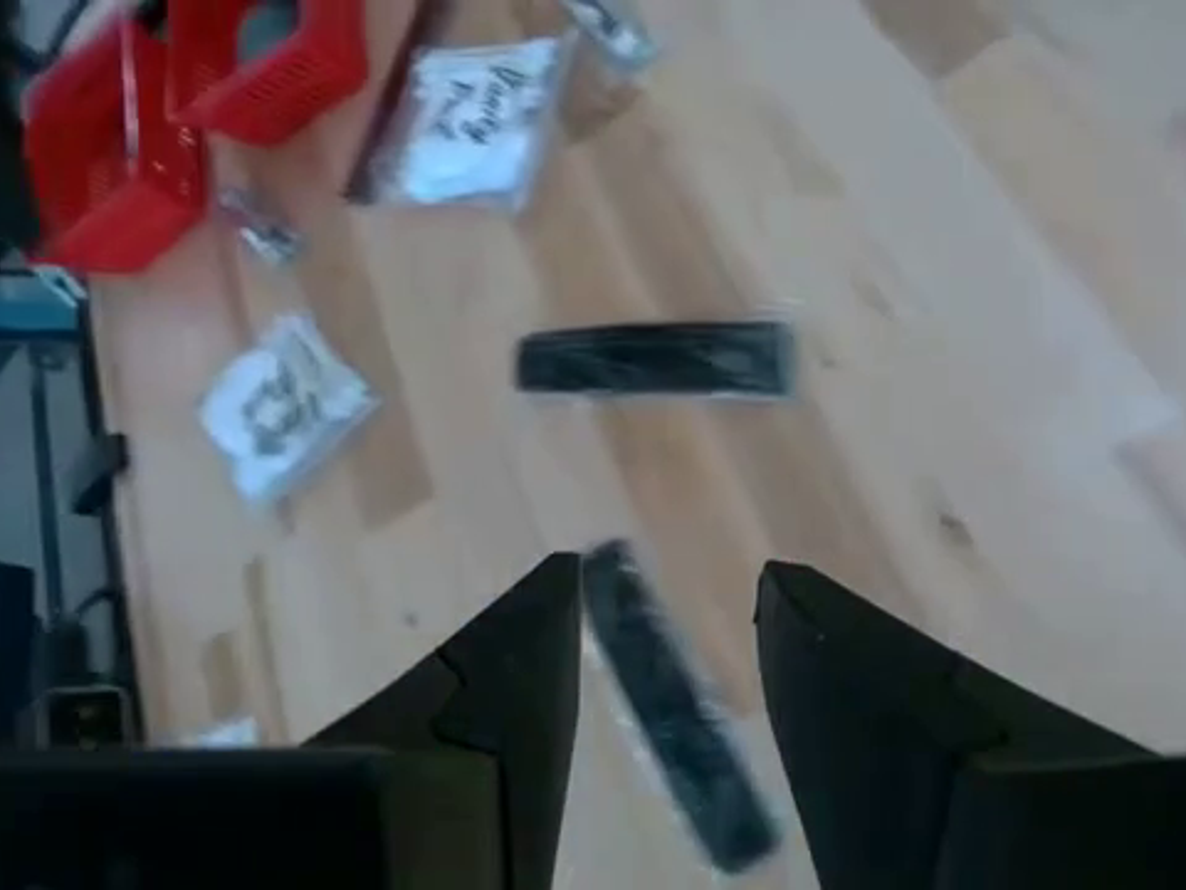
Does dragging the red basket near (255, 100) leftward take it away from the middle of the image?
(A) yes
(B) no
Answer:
(A) yes
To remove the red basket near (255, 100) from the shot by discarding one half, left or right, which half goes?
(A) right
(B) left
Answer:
(B) left
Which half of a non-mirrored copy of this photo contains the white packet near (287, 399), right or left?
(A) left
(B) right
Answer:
(A) left
